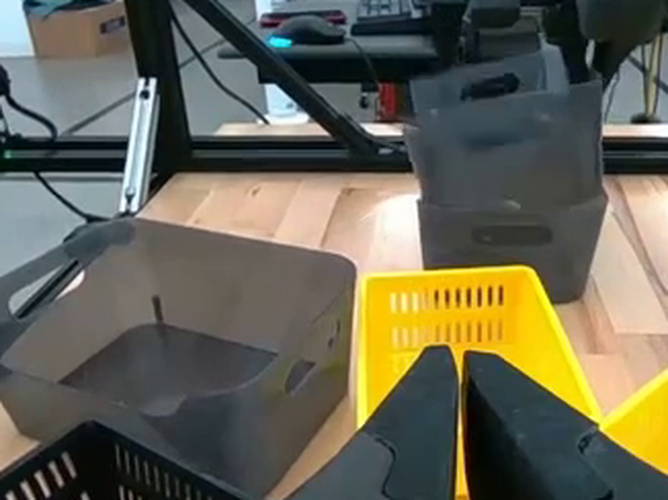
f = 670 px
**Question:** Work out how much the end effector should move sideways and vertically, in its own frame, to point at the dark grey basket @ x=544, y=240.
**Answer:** Right by 88 mm, down by 99 mm

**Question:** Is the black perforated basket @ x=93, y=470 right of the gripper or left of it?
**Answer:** Left

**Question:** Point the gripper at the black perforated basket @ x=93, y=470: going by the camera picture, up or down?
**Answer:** Down

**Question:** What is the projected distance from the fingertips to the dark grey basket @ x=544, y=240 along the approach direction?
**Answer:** 348 mm

